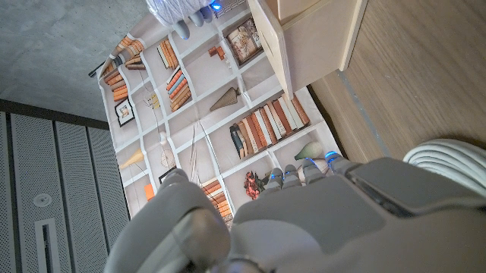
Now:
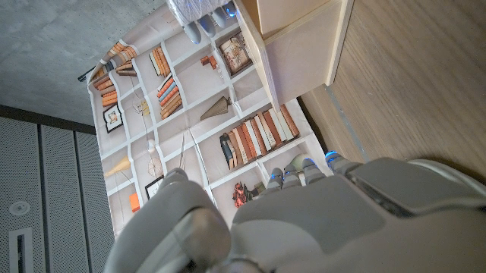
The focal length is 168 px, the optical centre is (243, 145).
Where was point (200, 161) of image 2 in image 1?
[211, 151]
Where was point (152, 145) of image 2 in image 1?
[164, 138]
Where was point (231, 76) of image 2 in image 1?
[240, 66]
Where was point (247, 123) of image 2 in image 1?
[257, 112]
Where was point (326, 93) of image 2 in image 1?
[339, 79]
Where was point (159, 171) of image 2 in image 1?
[171, 162]
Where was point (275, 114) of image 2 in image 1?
[284, 103]
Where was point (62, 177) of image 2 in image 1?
[79, 171]
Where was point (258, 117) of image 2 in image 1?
[268, 107]
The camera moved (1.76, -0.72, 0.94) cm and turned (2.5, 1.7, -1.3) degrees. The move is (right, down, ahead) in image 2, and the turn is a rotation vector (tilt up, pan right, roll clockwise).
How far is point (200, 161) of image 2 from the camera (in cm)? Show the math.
In image 1: (211, 151)
Lens distortion: small
Corrected for the turn = (211, 151) rotated by (-2.5, -1.7, 1.3) degrees = (206, 158)
Parallax in x = 206 - 200 = 6 px, too small to triangulate
Depth ~ 61.8 cm
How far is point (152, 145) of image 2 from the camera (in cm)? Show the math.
In image 1: (164, 138)
Lens distortion: small
Corrected for the turn = (164, 138) rotated by (-2.5, -1.7, 1.3) degrees = (158, 143)
Parallax in x = 158 - 152 = 6 px, too small to triangulate
Depth ~ 68.5 cm
